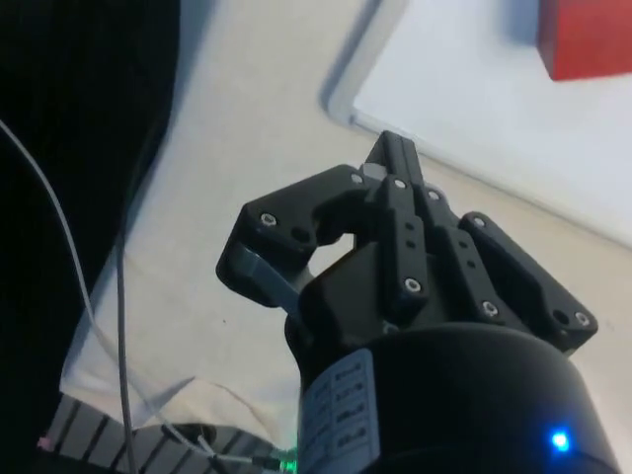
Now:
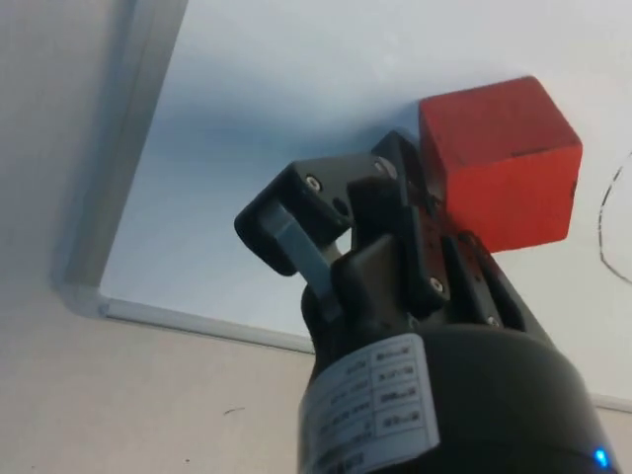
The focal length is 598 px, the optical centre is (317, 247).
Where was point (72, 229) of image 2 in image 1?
[351, 46]
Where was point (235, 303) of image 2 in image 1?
[446, 130]
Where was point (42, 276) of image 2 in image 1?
[316, 87]
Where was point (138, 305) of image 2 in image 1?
[376, 121]
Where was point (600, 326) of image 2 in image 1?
out of view
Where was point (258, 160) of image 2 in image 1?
out of view
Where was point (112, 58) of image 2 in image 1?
out of view
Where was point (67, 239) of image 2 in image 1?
[345, 55]
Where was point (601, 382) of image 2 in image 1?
out of view
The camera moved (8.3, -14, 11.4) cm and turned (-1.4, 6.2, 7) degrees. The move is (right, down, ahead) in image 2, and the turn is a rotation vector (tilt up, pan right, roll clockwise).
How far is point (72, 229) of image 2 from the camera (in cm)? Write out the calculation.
In image 1: (351, 46)
Lens distortion: small
With the camera's turn undone = (351, 46) rotated by (1.4, -6.2, -7) degrees = (260, 31)
Parallax in y = 31 - 229 = -198 px
Pixels from centre = 31 - 247 = -216 px
Depth = (focal length * move down - pixels from centre * move ahead) / parallax = (598 * (-14) - (-216) * 11.4) / (-198) = (-8372 - (-2462.4)) / (-198) = -5909.6 / (-198) = 29.8 cm
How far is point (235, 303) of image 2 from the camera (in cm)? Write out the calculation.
In image 1: (446, 130)
Lens distortion: small
With the camera's turn undone = (446, 130) rotated by (1.4, -6.2, -7) degrees = (364, 106)
Parallax in y = 106 - 303 = -197 px
Pixels from centre = 106 - 247 = -141 px
Depth = (focal length * move down - pixels from centre * move ahead) / parallax = (598 * (-14) - (-141) * 11.4) / (-197) = (-8372 - (-1607.4)) / (-197) = -6764.6 / (-197) = 34.3 cm
